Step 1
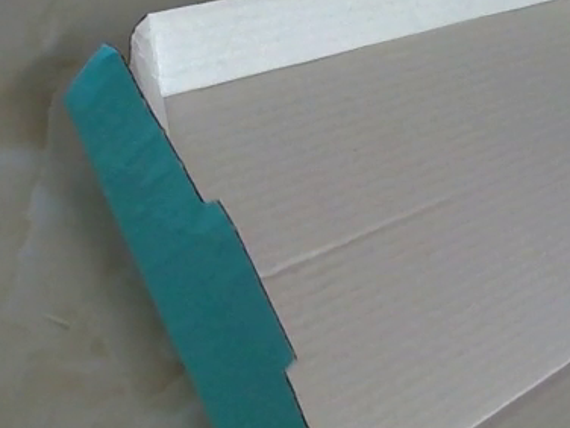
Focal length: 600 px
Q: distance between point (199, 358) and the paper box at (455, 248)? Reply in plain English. About 4.1 inches, straight-line.
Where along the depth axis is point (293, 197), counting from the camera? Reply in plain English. Estimated at 7.5 inches.
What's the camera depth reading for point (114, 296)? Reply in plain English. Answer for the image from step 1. 6.3 inches or so.
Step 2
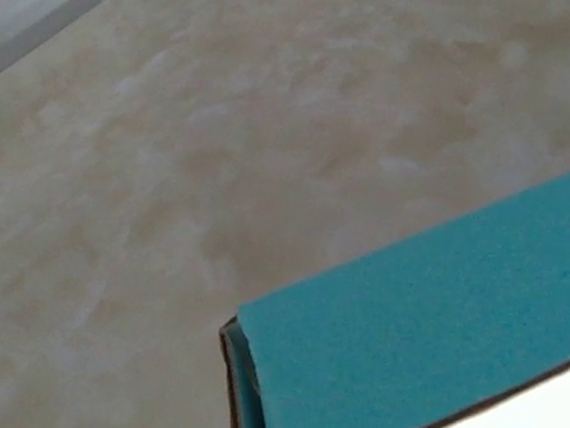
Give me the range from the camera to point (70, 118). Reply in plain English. Its depth is about 11.7 inches.
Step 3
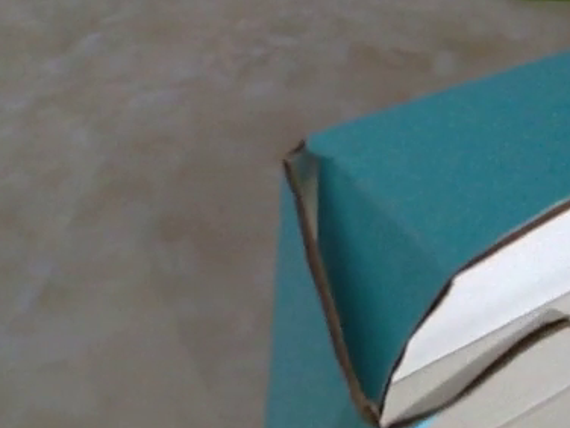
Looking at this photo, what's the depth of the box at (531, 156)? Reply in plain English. Somewhere near 2.5 inches.
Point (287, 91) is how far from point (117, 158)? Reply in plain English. 3.2 inches
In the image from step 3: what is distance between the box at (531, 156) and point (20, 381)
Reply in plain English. Close to 6.9 inches.
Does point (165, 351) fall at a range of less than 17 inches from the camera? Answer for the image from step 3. Yes.
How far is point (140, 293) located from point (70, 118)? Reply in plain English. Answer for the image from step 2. Around 4.5 inches.
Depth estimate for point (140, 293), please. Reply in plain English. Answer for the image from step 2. Close to 8.9 inches.
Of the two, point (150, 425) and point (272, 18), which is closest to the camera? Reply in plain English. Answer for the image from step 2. point (150, 425)
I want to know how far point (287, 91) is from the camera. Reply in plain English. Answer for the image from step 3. Roughly 10.8 inches from the viewpoint.
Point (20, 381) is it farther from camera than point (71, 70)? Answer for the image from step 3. No.
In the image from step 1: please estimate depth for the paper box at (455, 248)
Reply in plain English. Roughly 8.0 inches.
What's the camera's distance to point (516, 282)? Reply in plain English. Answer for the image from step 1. It's about 8.1 inches away.
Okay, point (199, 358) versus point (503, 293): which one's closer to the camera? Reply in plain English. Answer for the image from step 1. Should be point (199, 358).
